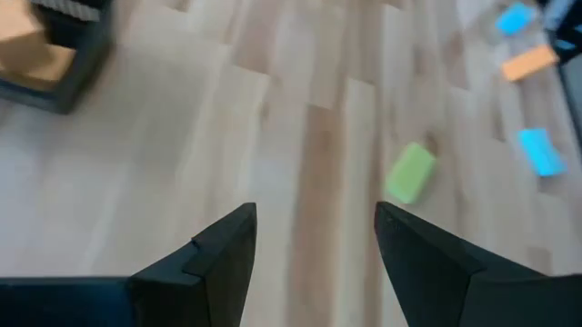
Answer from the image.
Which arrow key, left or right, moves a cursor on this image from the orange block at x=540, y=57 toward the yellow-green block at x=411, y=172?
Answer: left
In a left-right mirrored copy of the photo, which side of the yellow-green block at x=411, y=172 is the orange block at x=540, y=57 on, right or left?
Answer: left
